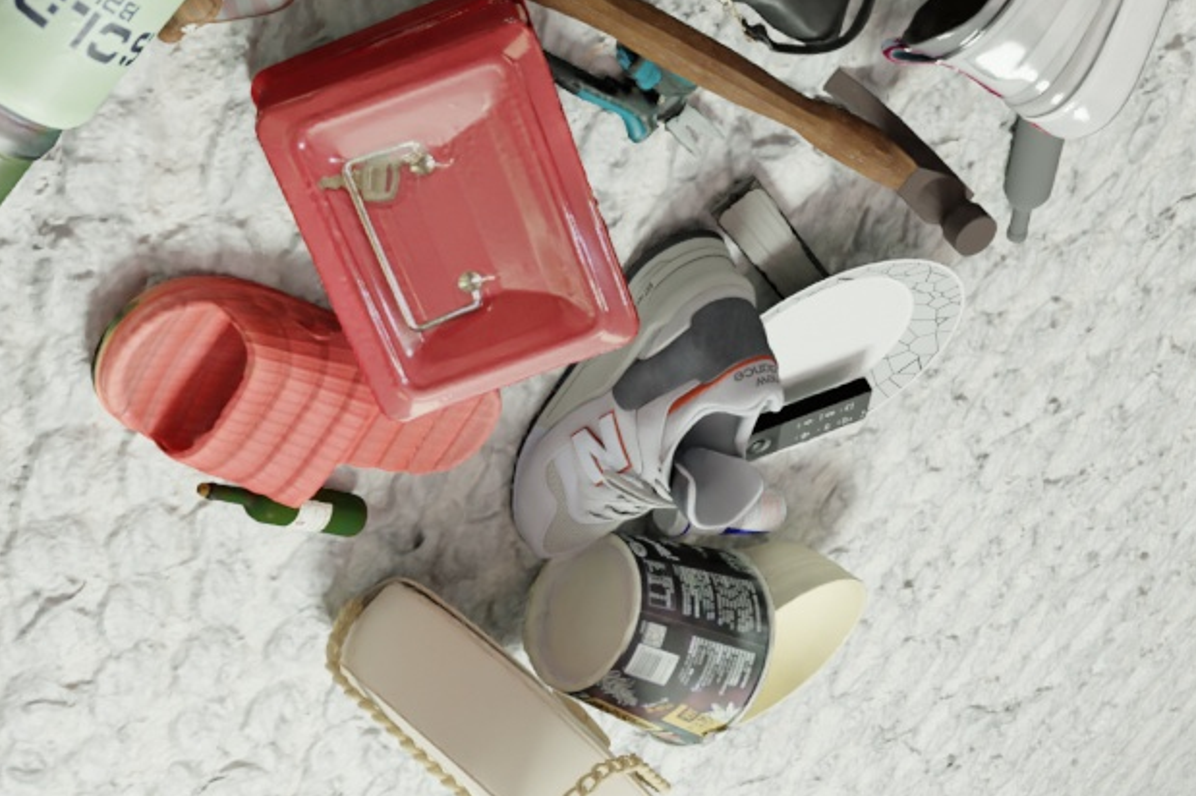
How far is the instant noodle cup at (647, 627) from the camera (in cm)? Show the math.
Edges: (522, 638), (769, 638)
True size parallel to the image plane ≈ 15.7 cm
Size in the image = 769 - 522 = 247 px
Focal length ≈ 1770 px
Distance = focal length · true size / size in the image = 1770 · 15.7 / 247 = 112.5 cm
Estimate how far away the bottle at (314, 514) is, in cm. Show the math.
Edges: (197, 488), (369, 517)
True size parallel to the image plane ≈ 9.3 cm
Size in the image = √((369 - 197)² + (517 - 488)²) = 174 px
Distance = focal length · true size / size in the image = 1770 · 9.3 / 174 = 94.6 cm
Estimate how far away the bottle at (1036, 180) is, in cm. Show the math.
Edges: (1039, 126), (1018, 244)
True size parallel to the image plane ≈ 7.2 cm
Size in the image = √((1039 - 1018)² + (244 - 126)²) = 120 px
Distance = focal length · true size / size in the image = 1770 · 7.2 / 120 = 106.2 cm
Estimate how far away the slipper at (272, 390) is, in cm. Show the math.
Edges: (134, 297), (466, 460)
True size parallel to the image plane ≈ 18.5 cm
Size in the image = √((466 - 134)² + (460 - 297)²) = 370 px
Distance = focal length · true size / size in the image = 1770 · 18.5 / 370 = 88.5 cm
